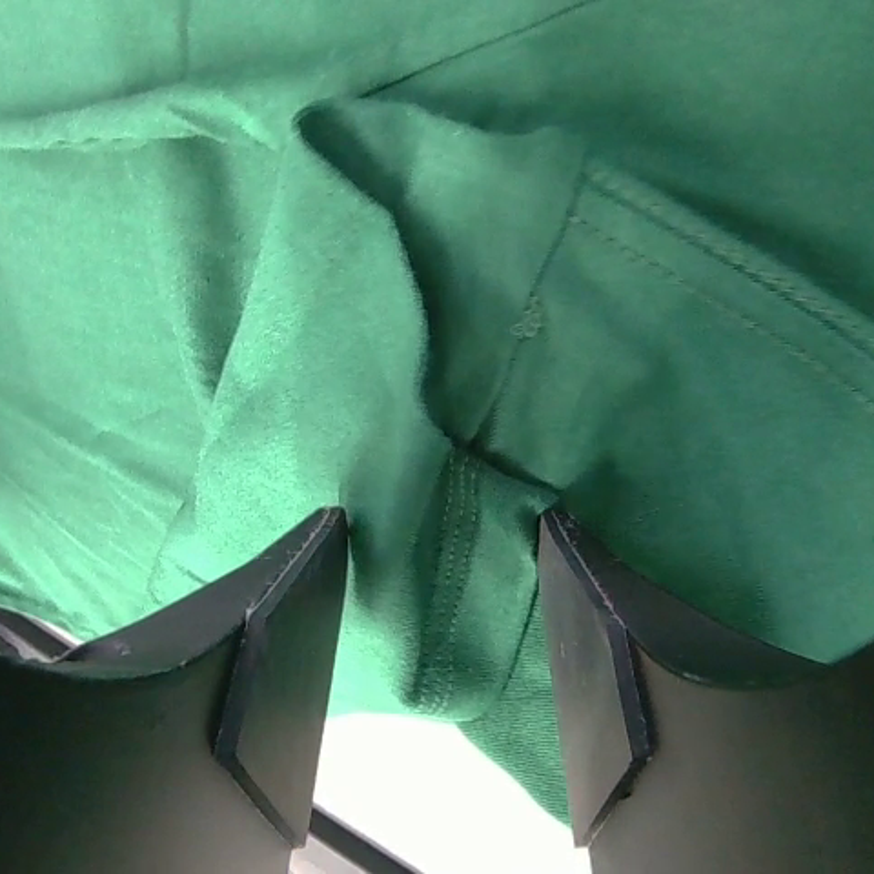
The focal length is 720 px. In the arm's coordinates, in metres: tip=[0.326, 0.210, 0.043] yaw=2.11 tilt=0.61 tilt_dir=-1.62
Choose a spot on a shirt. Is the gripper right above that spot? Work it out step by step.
Shirt: at (459, 603)
Going straight down, the gripper lands at: (439, 522)
Gap right in the image ≈ 0.007 m
Gap up in the image ≈ -0.018 m
Image right, in the arm's axes = (cos(yaw), sin(yaw)) = (cos(2.11), sin(2.11)) = (-0.513, 0.858)
Image up, in the arm's axes = (-sin(yaw), cos(yaw)) = (-0.858, -0.513)
Move = gap right × image right + gap up × image up = 0.007 × (-0.513, 0.858) + (-0.018) × (-0.858, -0.513) = (0.012, 0.015) m
Target = tip + move = (0.326, 0.210) + (0.012, 0.015) = (0.338, 0.225) m
Length of the move = √(0.012² + 0.015²) = 0.019 m
Lined up (within 0.02 m)? 0.019 < 0.02, so yes
